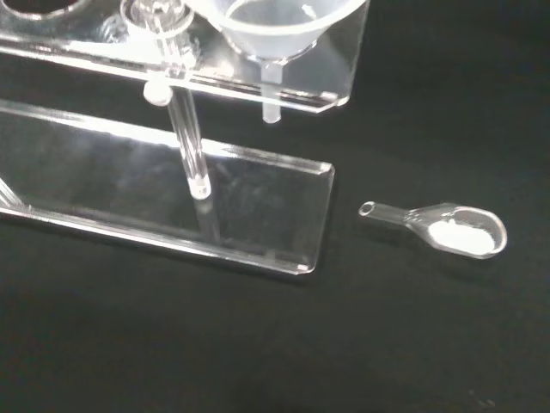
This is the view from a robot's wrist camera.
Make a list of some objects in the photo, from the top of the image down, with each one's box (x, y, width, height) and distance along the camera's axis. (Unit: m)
- glass weighing funnel: [186, 0, 182, 123], 0.206 m
- clear acrylic rack: [0, 0, 369, 275], 0.415 m
- glass weighing funnel: [358, 201, 149, 58], 0.392 m
- white powder: [428, 221, 67, 35], 0.393 m

